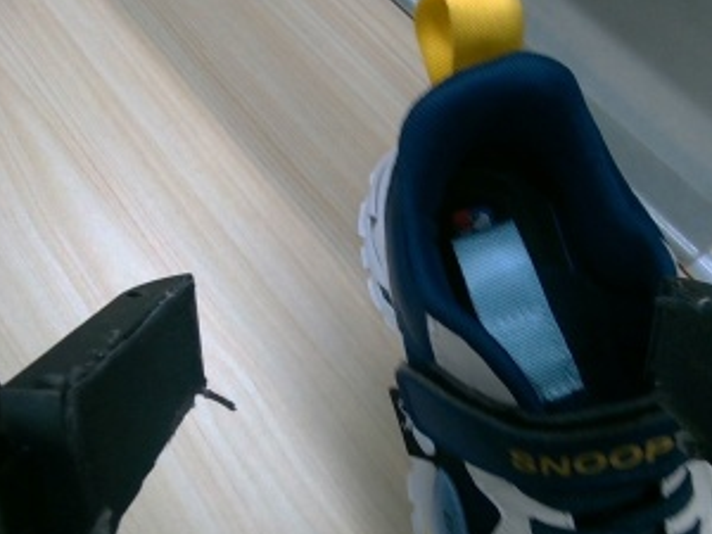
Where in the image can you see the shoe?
[518, 326]

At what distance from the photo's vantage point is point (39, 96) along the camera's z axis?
0.251 metres

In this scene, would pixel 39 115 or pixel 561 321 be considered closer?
pixel 561 321

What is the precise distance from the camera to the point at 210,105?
0.801ft

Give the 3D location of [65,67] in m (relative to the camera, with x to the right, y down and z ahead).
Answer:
(-0.141, -0.097, 0.255)

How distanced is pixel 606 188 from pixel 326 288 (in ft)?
0.387

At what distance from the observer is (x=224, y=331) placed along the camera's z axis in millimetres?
213

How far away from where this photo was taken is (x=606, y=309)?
14.0 centimetres

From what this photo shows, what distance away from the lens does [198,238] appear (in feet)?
0.738

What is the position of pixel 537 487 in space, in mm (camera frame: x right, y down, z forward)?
(44, 53, 122)

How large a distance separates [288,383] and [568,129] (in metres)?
0.137

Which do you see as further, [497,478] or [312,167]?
[312,167]

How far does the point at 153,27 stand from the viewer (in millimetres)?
260

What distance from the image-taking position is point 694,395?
3.16 inches

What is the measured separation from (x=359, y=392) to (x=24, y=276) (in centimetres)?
15.1

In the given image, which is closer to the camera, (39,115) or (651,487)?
(651,487)

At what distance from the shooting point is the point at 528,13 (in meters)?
0.246

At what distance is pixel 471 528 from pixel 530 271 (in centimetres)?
7.6
